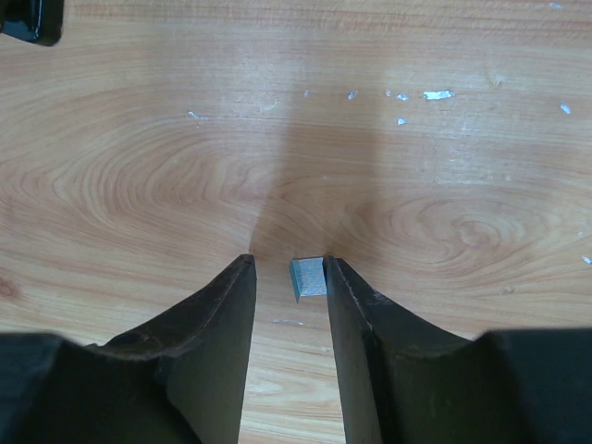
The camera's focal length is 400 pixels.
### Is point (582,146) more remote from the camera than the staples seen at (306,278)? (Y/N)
N

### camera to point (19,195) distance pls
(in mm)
The camera is 158 mm from point (19,195).

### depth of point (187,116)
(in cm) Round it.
It's about 14 cm away.

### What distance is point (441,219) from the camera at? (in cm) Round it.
The depth is 14 cm.

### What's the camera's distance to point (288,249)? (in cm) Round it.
I'd say 15 cm.

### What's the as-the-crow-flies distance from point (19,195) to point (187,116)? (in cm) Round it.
It comes to 8 cm.

